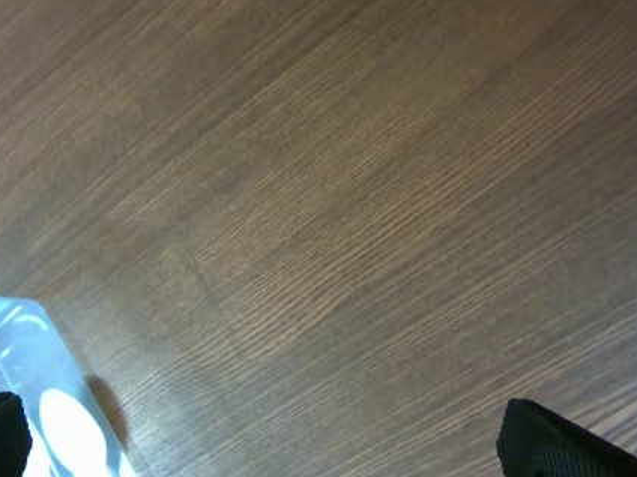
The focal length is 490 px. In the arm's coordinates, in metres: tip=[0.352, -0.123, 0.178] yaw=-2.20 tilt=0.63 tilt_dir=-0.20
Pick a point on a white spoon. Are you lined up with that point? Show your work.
White spoon: at (68, 425)
Going straight down, the gripper lands at: (363, 348)
Error right in the picture ≈ -0.186 m
Error up in the picture ≈ -0.052 m
Picture right, in the arm's axes = (cos(yaw), sin(yaw)) = (cos(-2.20), sin(-2.20)) = (-0.589, -0.808)
Picture up, in the arm's axes = (-sin(yaw), cos(yaw)) = (0.808, -0.589)
Move = error right * picture right + error up * picture up = -0.186 * (-0.589, -0.808) + (-0.052) * (0.808, -0.589) = (0.068, 0.181) m
Goal = tip + move = (0.352, -0.123) + (0.068, 0.181) = (0.420, 0.058) m
Distance to move = sqrt(0.068^2 + 0.181^2) = 0.193 m
Lined up (within 0.02 m)? 0.193 >= 0.02, so no
